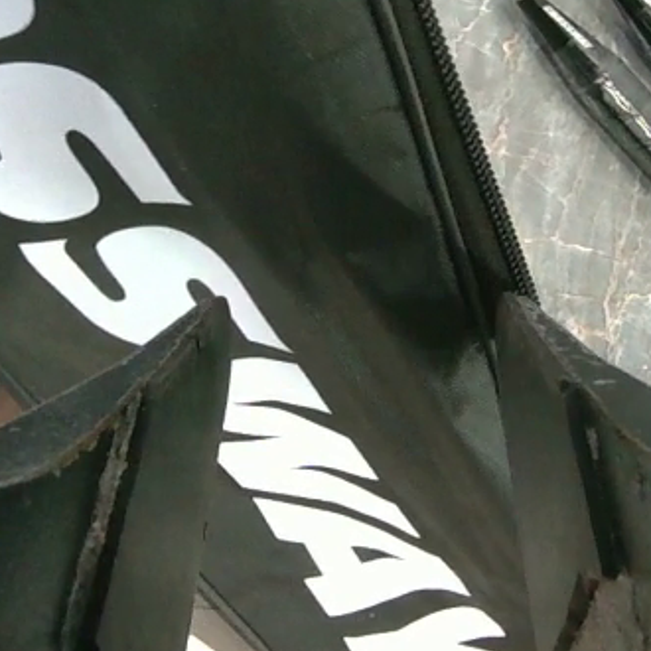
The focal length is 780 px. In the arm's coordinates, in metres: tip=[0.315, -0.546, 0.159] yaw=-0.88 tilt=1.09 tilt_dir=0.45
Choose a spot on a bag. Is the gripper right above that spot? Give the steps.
Bag: at (52, 58)
Going straight down, the gripper lands at: (344, 316)
Error right in the picture: about -0.058 m
Error up in the picture: about 0.056 m
Picture right, in the arm's axes = (cos(yaw), sin(yaw)) = (cos(-0.88), sin(-0.88)) = (0.637, -0.771)
Picture up, in the arm's axes = (-sin(yaw), cos(yaw)) = (0.771, 0.637)
Move = error right * picture right + error up * picture up = -0.058 * (0.637, -0.771) + 0.056 * (0.771, 0.637) = (0.006, 0.080) m
Target = tip + move = (0.315, -0.546) + (0.006, 0.080) = (0.321, -0.466) m
Length of the move = sqrt(0.006^2 + 0.080^2) = 0.080 m
Lined up (within 0.02 m)? 0.080 >= 0.02, so no
